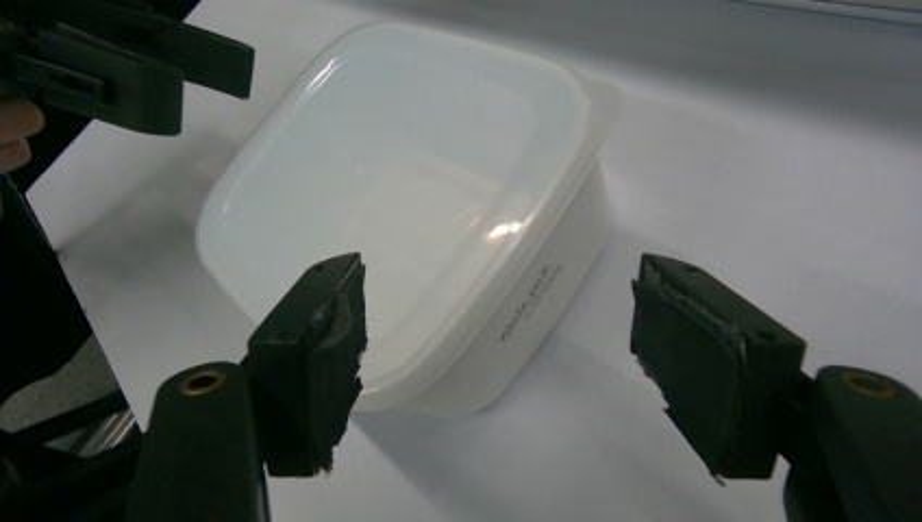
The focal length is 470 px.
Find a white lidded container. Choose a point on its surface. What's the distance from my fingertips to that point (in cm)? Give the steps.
Where the fingertips would meet: at (497, 288), depth ≈ 11.2 cm
White lidded container: at (401, 183), depth ≈ 14.0 cm
Forward = object depth − fingertip depth = 14.0 − 11.2 = 2.8 cm
Right of the fingertips ≈ -2.6 cm
Down from the fingertips ≈ -2.9 cm
Total distance = √(forward² + right² + down²) = √(2.8² + (-2.6)² + (-2.9)²) = 4.8 cm
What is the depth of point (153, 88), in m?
0.154
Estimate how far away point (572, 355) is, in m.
0.165
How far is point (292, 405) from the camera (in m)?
0.067
